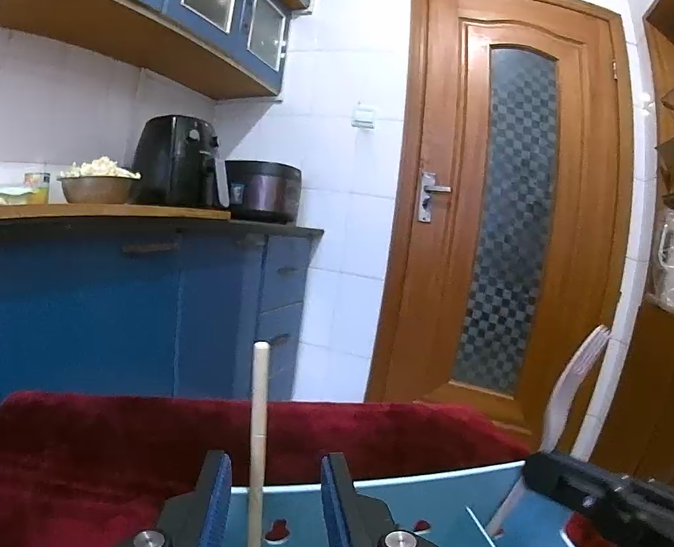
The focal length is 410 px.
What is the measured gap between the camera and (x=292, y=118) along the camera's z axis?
4.990 ft

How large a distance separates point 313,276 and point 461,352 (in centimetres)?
61.5

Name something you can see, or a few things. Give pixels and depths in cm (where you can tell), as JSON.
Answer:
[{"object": "red cloth", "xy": [77, 468], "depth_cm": 24.0}, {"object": "thin wooden stick", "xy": [254, 487]}, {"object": "brown door", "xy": [506, 189], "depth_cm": 133.9}]

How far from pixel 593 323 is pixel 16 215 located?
62.73 inches

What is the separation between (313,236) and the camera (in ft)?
4.892

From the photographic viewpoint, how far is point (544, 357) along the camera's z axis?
1.319m

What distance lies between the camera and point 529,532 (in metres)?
0.178

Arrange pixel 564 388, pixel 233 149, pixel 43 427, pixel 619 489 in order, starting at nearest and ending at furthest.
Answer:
pixel 619 489
pixel 564 388
pixel 43 427
pixel 233 149

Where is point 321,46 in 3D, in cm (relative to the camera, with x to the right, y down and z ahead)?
(-3.0, -92.5, 146.7)

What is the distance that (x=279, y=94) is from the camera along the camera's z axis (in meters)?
1.518

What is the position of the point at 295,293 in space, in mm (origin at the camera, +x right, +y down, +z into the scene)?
(-147, 70, 1443)

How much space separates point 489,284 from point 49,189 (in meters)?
1.394

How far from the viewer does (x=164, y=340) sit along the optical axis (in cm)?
77.1

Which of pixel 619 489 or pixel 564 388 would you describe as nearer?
pixel 619 489

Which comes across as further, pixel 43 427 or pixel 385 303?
pixel 385 303

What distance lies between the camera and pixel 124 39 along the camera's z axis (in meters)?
0.911

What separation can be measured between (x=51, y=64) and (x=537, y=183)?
61.19 inches

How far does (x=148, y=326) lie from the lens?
0.714m
